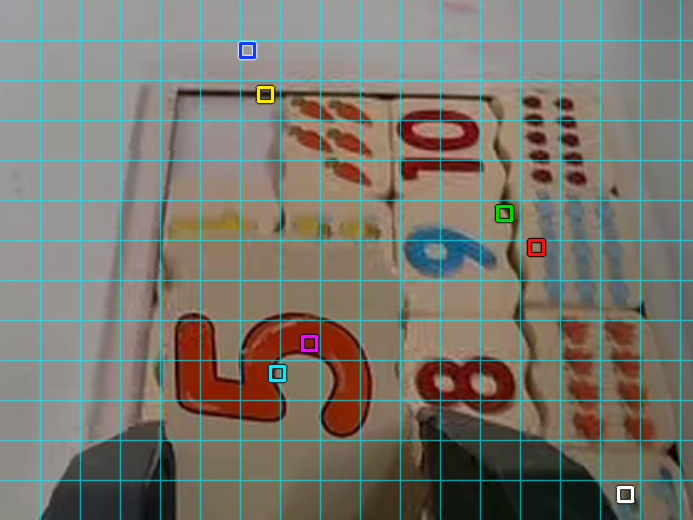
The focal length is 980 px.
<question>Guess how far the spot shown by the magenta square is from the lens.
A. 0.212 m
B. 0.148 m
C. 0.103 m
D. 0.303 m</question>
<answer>C</answer>
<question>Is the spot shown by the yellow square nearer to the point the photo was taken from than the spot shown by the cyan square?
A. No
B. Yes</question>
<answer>A</answer>
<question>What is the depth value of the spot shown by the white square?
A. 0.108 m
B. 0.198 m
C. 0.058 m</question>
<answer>B</answer>
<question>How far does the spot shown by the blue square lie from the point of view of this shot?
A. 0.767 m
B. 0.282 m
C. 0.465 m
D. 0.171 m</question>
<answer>B</answer>
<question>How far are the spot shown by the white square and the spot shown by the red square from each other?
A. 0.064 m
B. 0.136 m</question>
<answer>A</answer>
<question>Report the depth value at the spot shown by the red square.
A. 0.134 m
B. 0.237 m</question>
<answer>B</answer>
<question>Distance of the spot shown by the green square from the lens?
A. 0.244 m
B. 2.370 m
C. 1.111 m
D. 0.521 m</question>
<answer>A</answer>
